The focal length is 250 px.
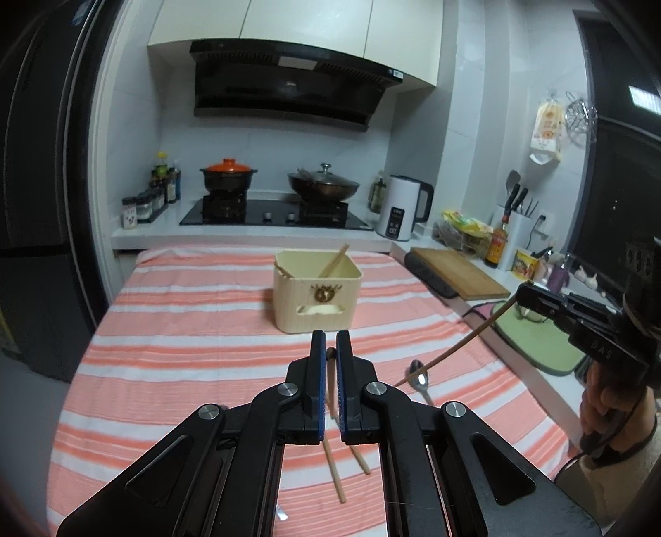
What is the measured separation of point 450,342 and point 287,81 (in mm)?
1169

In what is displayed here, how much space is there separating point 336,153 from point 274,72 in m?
0.569

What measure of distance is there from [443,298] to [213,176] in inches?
36.42

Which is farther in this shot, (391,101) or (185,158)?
(391,101)

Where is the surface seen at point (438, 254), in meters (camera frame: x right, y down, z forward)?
(0.384, -0.066, 0.828)

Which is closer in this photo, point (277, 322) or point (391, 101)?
point (277, 322)

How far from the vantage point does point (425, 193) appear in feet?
2.953

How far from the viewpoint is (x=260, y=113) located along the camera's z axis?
3.538 feet

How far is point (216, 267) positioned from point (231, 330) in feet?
0.887

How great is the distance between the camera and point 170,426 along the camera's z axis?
0.255 metres

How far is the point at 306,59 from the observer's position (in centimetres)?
73.8

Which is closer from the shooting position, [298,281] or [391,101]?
[298,281]

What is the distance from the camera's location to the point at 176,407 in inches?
11.32

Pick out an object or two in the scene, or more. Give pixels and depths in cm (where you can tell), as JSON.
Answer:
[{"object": "table", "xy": [186, 330], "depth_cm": 43.2}, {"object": "wooden chopstick", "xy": [331, 359]}, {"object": "cutting board", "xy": [459, 272], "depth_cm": 71.0}, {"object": "cream utensil holder", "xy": [316, 297], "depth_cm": 46.5}]

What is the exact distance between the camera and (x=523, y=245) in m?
0.837

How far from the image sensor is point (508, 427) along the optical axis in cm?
30.6

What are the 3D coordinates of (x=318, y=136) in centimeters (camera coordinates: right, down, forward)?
(-5.2, -72.9, 121.8)

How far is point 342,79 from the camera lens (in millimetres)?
917
